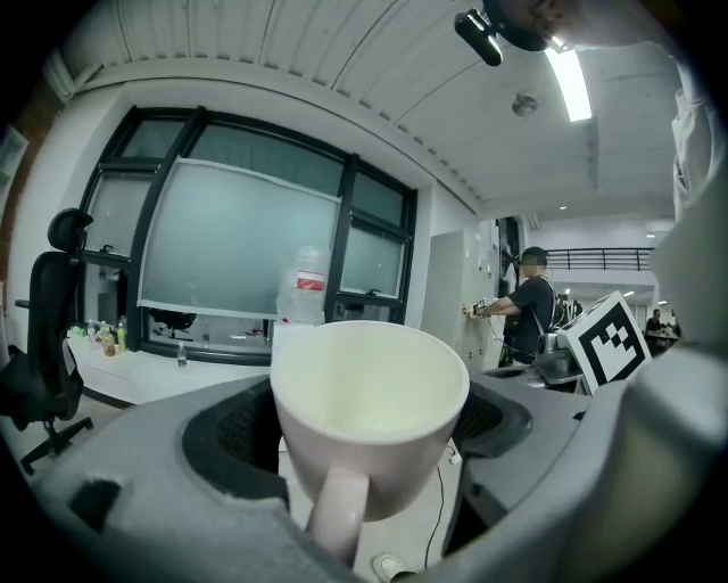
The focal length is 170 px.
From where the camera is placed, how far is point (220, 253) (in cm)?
110.3

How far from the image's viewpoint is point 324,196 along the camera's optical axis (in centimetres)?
151.4

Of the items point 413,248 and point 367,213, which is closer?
point 367,213

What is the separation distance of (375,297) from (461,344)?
96.0cm

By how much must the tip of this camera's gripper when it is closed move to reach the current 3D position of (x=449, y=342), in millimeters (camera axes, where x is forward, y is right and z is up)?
(1334, 772, -411)

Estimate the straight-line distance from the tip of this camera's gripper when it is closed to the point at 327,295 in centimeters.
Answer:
144.6

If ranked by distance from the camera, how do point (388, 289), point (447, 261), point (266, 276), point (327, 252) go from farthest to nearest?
point (388, 289) > point (447, 261) > point (266, 276) > point (327, 252)

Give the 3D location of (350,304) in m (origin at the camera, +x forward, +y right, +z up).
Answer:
(1.826, -0.145, -0.141)

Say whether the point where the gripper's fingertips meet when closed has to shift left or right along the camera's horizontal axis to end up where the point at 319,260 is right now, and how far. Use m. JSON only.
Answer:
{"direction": "left", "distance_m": 0.261}

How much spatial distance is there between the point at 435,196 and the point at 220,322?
8.526 ft

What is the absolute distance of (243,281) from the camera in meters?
1.219

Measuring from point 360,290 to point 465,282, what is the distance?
102.9cm

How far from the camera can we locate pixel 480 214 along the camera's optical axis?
2379mm

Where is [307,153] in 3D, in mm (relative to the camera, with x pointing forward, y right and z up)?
(1453, -589, 1437)

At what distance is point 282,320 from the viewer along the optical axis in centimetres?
90.9

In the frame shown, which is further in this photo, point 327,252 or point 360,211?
point 360,211

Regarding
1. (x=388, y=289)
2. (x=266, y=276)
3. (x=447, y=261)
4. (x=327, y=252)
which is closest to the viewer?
(x=327, y=252)

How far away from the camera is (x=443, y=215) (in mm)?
1920

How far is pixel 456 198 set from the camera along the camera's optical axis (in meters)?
2.113

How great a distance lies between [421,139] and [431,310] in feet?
6.247

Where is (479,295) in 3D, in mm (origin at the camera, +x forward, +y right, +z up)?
(1608, 1205, -43)

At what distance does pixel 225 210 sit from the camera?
1.089m

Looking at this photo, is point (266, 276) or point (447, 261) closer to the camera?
point (266, 276)

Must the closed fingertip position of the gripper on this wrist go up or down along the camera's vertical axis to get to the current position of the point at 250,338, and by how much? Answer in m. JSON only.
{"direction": "down", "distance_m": 0.368}

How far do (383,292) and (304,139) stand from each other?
182.8 cm

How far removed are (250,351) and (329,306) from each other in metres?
0.818

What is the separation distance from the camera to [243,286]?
1221 millimetres
